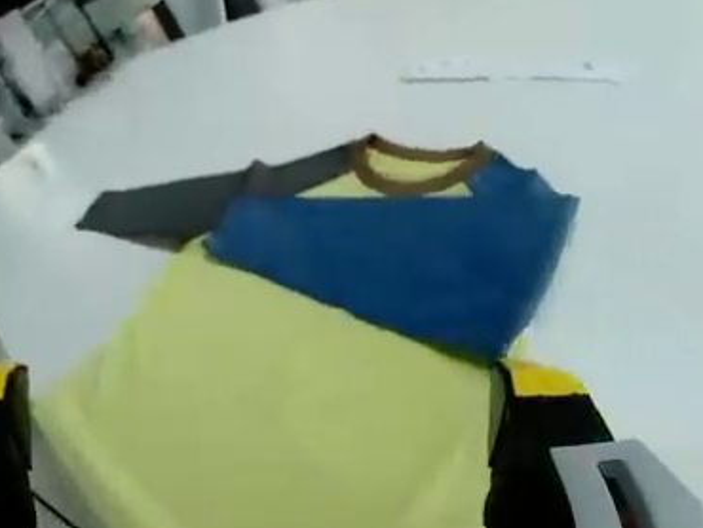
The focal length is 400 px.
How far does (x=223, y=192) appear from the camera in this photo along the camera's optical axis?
0.454 m

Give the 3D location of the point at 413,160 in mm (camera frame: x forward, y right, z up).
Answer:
(382, 62, 98)

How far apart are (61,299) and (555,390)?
521 mm

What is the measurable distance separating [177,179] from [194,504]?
17.30 inches

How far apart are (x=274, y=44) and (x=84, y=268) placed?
67.0cm

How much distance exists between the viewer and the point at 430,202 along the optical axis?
13.35 inches

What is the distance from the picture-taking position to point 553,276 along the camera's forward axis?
0.261 m

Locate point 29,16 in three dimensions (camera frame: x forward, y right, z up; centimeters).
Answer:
(350.9, -442.4, 341.8)

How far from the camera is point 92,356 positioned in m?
0.330

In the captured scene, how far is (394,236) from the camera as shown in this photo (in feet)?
1.079

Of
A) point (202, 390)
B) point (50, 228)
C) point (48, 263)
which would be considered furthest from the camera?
point (50, 228)

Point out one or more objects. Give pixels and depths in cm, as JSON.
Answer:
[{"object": "shirt", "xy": [284, 401], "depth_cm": 26.1}]

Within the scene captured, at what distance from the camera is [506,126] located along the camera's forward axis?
378 millimetres

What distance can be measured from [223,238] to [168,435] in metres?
0.203

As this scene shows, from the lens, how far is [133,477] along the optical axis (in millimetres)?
237

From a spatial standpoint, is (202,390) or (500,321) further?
(202,390)

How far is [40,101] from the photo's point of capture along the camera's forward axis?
424.7 cm

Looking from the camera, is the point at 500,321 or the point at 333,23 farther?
the point at 333,23
